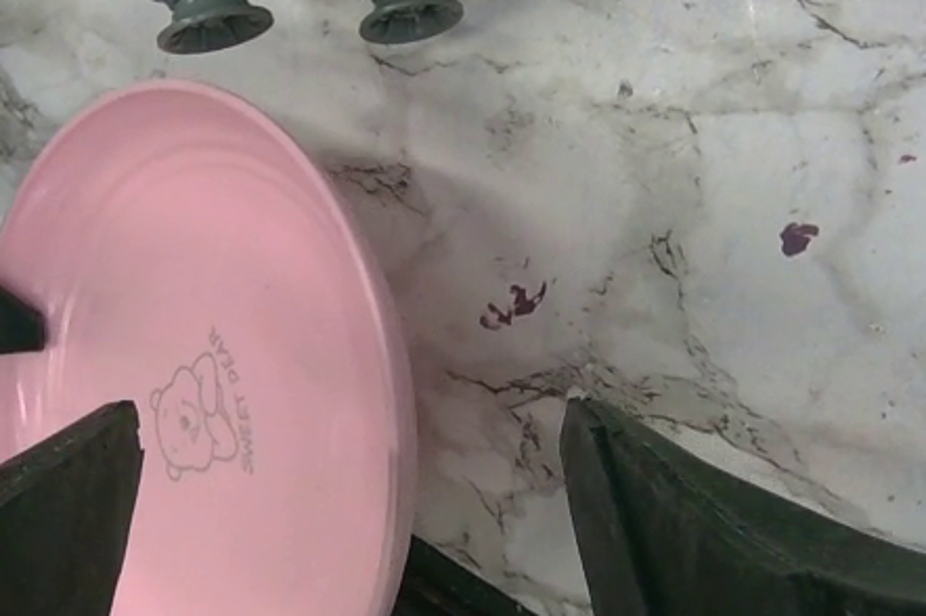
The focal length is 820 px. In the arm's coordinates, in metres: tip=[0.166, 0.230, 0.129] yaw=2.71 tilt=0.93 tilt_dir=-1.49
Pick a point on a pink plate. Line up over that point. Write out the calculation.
Pink plate: at (197, 271)
Going straight down, the gripper lands at: (585, 345)
Error right in the image ≈ -0.102 m
Error up in the image ≈ 0.023 m
Image right, in the arm's axes = (cos(yaw), sin(yaw)) = (cos(2.71), sin(2.71)) = (-0.908, 0.418)
Image up, in the arm's axes = (-sin(yaw), cos(yaw)) = (-0.418, -0.908)
Move = error right × image right + error up × image up = -0.102 × (-0.908, 0.418) + 0.023 × (-0.418, -0.908) = (0.083, -0.064) m
Goal = tip + move = (0.166, 0.230) + (0.083, -0.064) = (0.249, 0.166) m
Length of the move = √(0.083² + (-0.064)²) = 0.105 m
Lined up already (within 0.02 m)? 0.105 ≥ 0.02, so no
